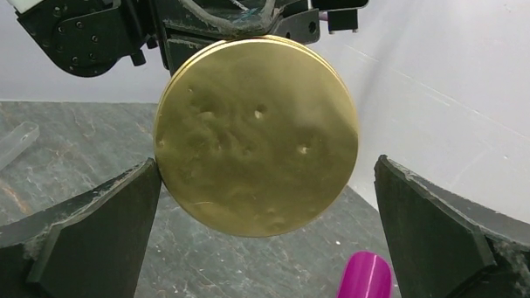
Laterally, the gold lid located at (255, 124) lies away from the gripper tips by 0.4 centimetres to the left.
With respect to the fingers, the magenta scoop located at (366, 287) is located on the right.
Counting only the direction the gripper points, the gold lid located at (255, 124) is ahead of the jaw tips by 0.9 centimetres.
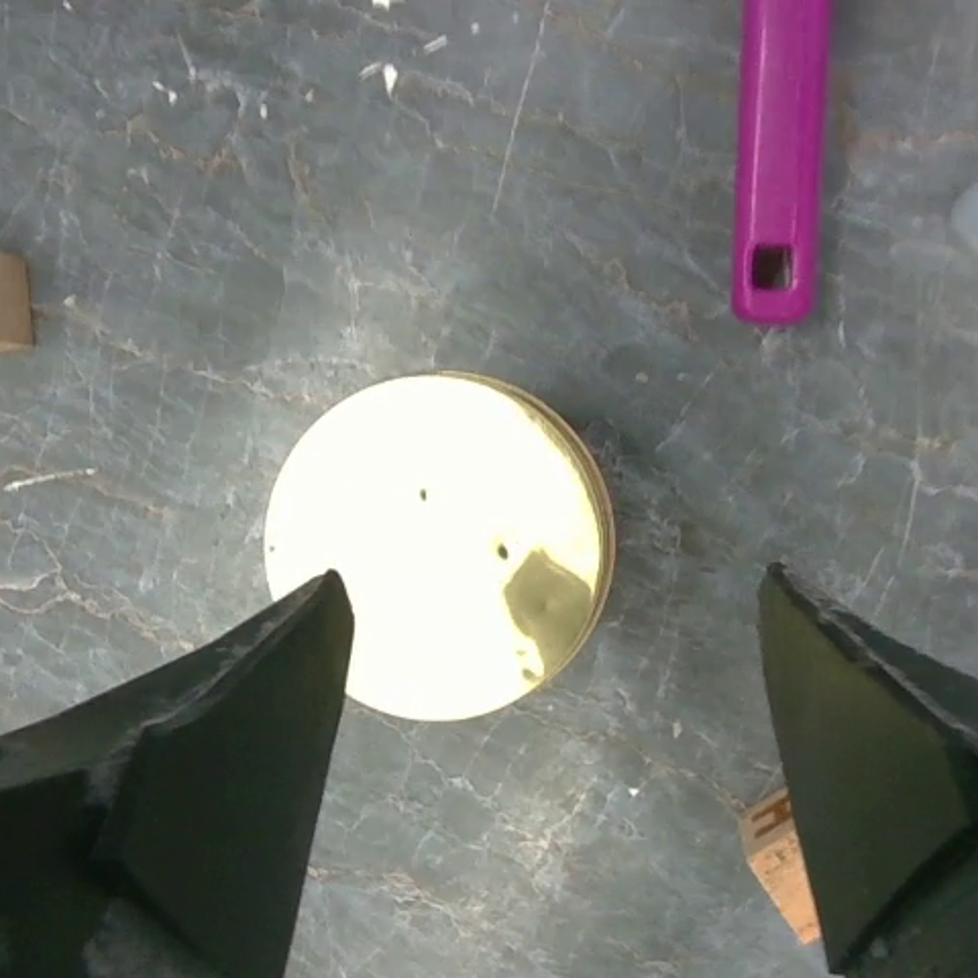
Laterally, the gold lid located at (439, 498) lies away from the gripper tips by 2.8 centimetres to the left.
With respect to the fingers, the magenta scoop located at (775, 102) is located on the right.
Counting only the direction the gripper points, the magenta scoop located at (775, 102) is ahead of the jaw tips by 14.3 centimetres.
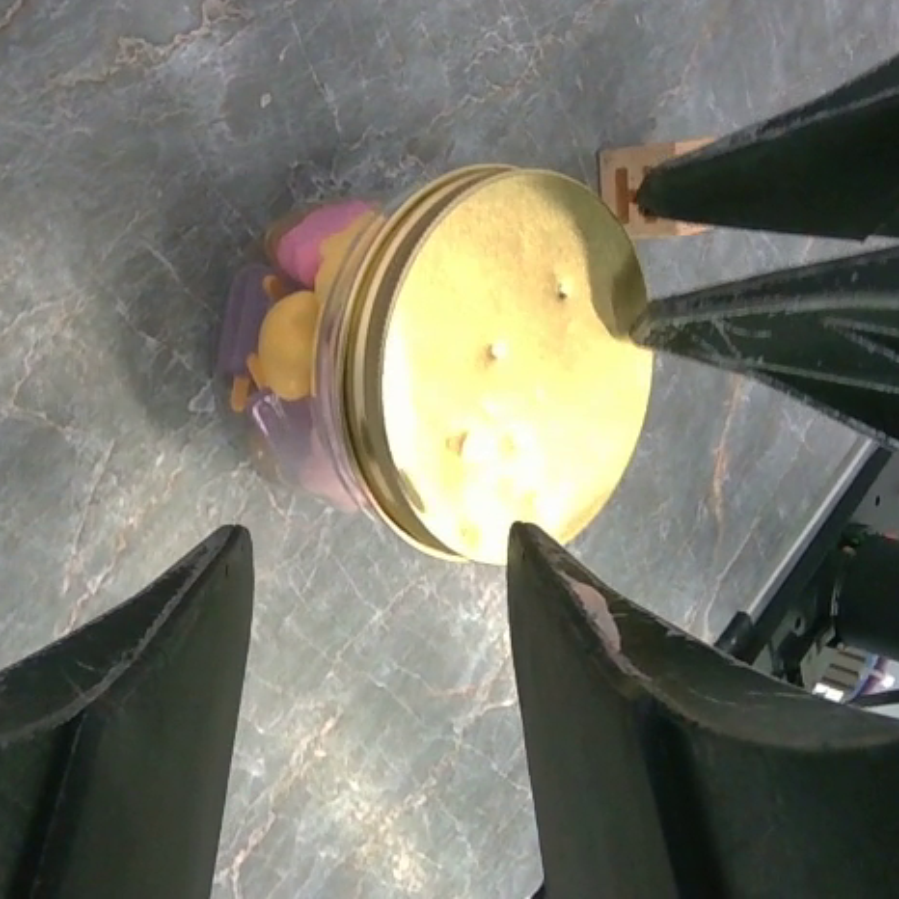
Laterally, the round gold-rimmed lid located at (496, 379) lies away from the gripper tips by 2.5 centimetres to the right.
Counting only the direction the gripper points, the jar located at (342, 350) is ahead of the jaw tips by 3.4 centimetres.
